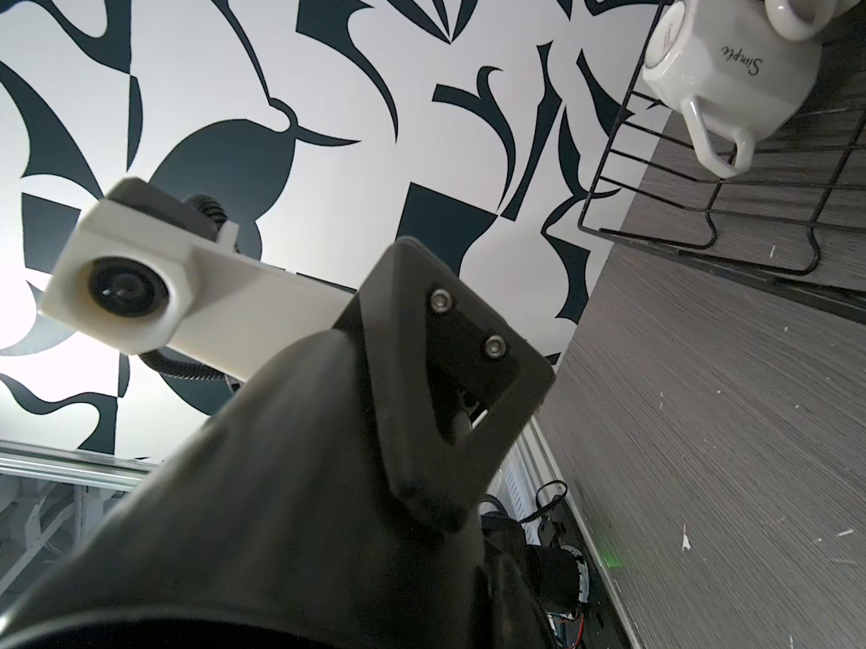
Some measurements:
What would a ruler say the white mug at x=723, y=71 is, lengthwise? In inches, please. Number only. 4.8
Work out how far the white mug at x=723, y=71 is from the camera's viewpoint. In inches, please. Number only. 12.2
